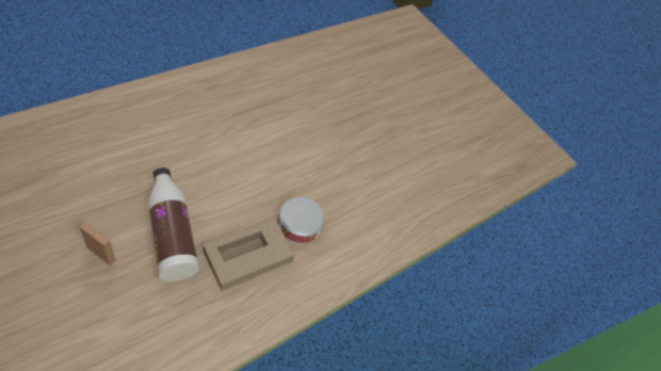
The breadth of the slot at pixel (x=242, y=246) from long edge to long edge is 1.2 inches.
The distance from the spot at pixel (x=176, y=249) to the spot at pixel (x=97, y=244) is 4.8 inches.
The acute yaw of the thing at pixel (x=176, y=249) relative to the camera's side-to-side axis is 72°.
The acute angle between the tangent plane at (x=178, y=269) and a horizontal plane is 89°.
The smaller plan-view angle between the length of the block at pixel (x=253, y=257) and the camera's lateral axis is 30°.
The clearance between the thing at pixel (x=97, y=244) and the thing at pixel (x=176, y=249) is 2.5 inches.
